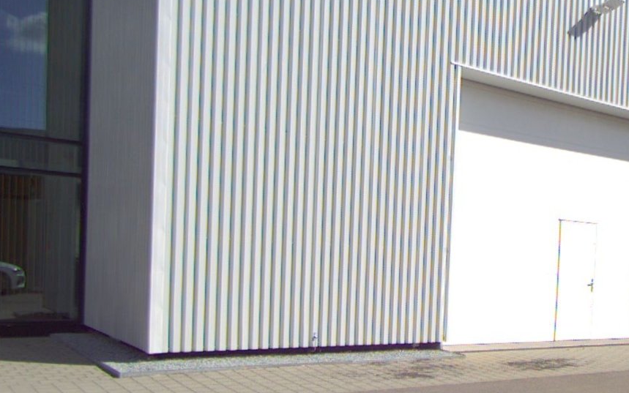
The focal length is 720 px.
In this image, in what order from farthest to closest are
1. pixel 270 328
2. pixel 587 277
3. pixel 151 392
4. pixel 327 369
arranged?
pixel 587 277 > pixel 270 328 > pixel 327 369 > pixel 151 392

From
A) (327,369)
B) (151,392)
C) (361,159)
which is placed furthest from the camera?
(361,159)

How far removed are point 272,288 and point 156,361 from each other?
182 centimetres

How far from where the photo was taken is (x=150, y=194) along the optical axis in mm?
9174

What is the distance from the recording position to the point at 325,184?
406 inches

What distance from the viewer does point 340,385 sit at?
7.96 meters

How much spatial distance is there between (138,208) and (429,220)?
4285mm

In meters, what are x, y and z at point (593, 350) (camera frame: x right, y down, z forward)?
(4.67, 2.46, 11.44)

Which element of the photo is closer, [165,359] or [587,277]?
[165,359]

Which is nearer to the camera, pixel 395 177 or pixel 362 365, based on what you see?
pixel 362 365

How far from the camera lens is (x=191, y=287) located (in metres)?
9.36

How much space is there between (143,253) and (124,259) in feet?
3.22

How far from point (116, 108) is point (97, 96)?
126 cm

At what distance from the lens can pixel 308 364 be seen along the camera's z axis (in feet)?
30.1

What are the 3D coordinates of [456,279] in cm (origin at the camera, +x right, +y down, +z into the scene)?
(243, 137, 1218)

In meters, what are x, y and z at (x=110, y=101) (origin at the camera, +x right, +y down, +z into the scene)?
(-2.82, -1.25, 11.00)

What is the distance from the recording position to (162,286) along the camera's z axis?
9196 millimetres

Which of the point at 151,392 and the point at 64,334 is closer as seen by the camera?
the point at 151,392

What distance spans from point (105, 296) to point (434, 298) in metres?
4.87

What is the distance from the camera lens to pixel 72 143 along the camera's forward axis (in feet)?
42.5

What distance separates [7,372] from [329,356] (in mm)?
3769

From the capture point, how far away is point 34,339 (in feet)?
36.0

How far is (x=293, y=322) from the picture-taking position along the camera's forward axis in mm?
10001
